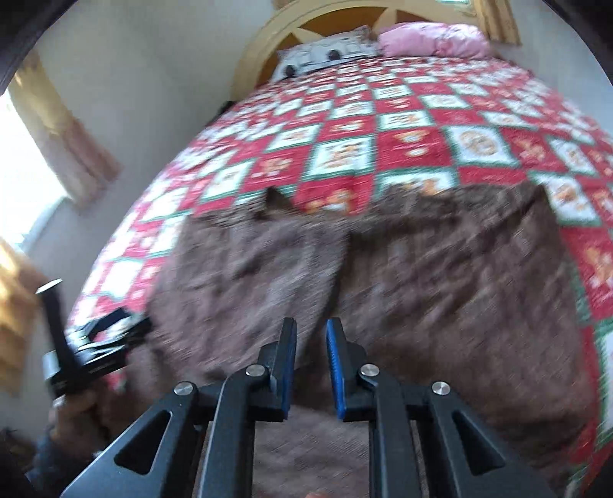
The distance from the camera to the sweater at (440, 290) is 130 millimetres.
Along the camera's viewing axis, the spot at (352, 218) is 183 millimetres out.
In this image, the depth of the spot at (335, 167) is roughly 271 millimetres.
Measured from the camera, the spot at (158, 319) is 224 millimetres away.
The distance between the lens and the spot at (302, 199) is 255 millimetres.
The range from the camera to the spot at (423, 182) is 207 millimetres.
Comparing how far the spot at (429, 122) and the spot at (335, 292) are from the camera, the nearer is the spot at (335, 292).
